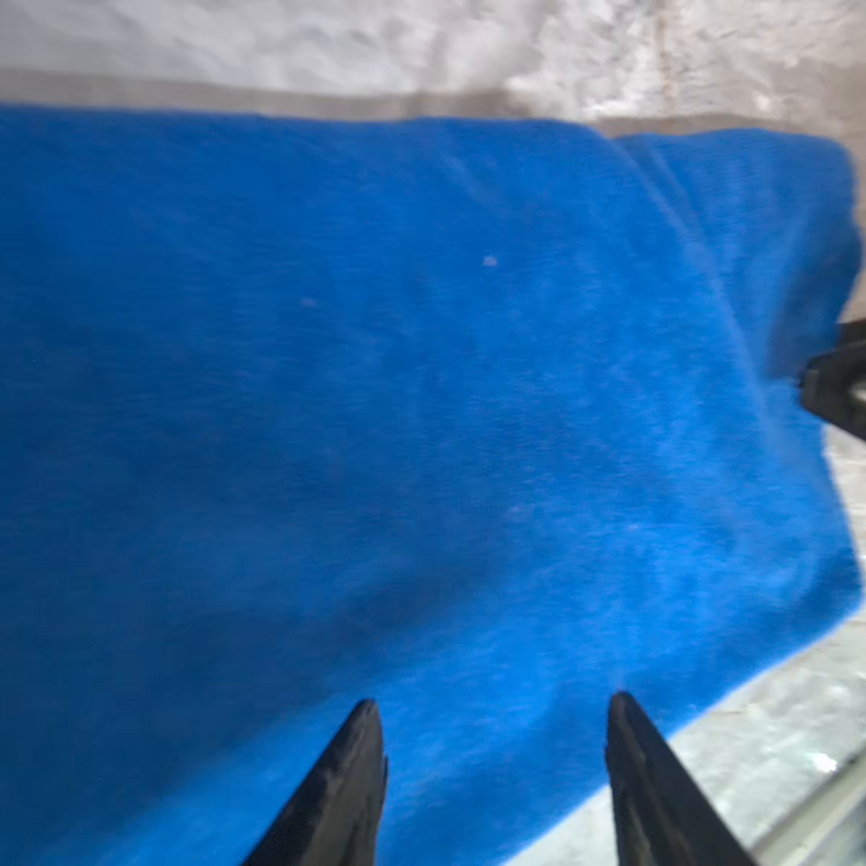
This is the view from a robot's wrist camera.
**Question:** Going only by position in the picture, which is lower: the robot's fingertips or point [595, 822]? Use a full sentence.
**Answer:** Point [595, 822] is lower in the picture.

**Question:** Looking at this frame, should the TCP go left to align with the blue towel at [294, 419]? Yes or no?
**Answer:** Yes.

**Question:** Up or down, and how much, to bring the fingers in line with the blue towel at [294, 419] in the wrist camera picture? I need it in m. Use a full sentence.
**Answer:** The vertical component of the blue towel at [294, 419]'s offset from the gripper axis, in the wrist image, is 0.048 meters up.

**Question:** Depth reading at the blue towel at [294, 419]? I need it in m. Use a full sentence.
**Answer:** Measured from the camera, the blue towel at [294, 419] is 0.100 meters away.

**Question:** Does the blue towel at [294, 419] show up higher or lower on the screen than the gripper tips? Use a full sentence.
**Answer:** The blue towel at [294, 419] is higher in the photo.

